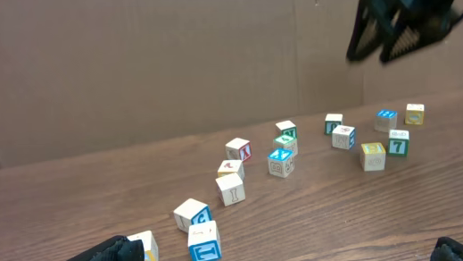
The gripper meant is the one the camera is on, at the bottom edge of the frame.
Query: Looking down from my wrist, is the white cube at pixel (231,186) off to my left?
Result: Yes.
Query: Does the lettered cube at pixel (205,252) appear on the right-hand side relative to the gripper?
Result: No.
Query: Quick check: fingertips to the lettered cube at pixel (205,252), along the approach axis, how far? Give it in cm.
Result: 15.6 cm ahead.
